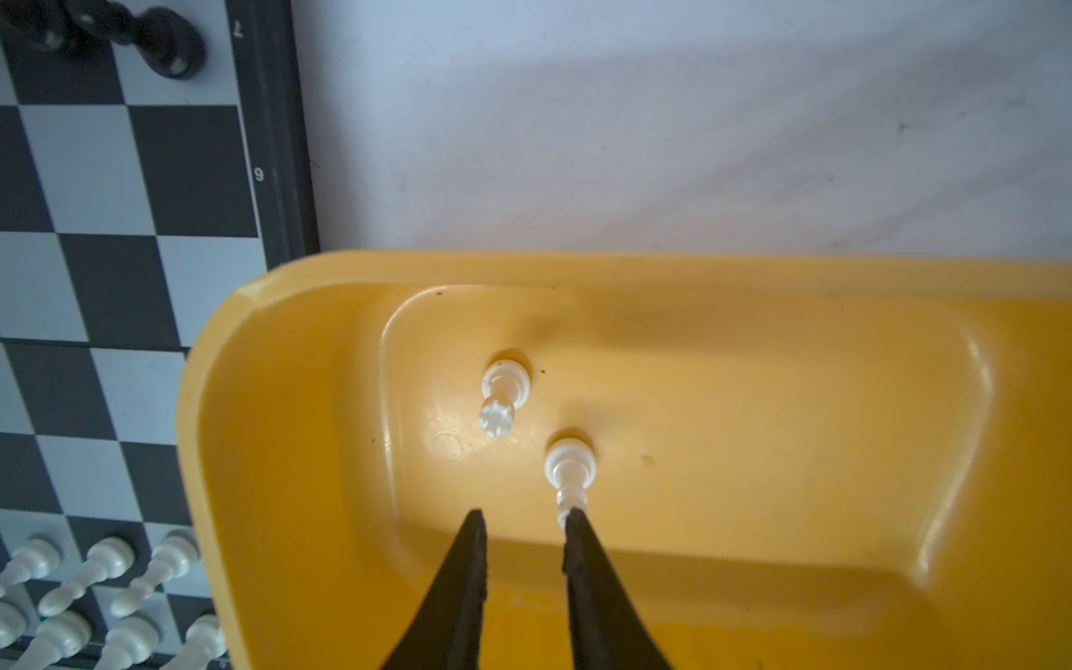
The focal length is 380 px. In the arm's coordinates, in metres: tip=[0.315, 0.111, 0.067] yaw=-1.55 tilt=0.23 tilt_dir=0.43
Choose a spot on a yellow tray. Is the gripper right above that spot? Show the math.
Yellow tray: pixel (821, 412)
Where the gripper would land: (530, 421)
Offset right in the image ~ 0.104 m
Offset up in the image ~ 0.008 m
Image right, in the arm's axes = (cos(yaw), sin(yaw)) = (cos(-1.55), sin(-1.55)) = (0.021, -1.000)
Image up, in the arm's axes = (-sin(yaw), cos(yaw)) = (1.000, 0.021)
Move = offset right * image right + offset up * image up = 0.104 * (0.021, -1.000) + 0.008 * (1.000, 0.021) = (0.010, -0.104) m
Goal = tip + move = (0.315, 0.111) + (0.010, -0.104) = (0.325, 0.007) m
Length of the move = sqrt(0.010**2 + (-0.104)**2) = 0.104 m
Lined up (within 0.02 m)? 0.104 >= 0.02, so no
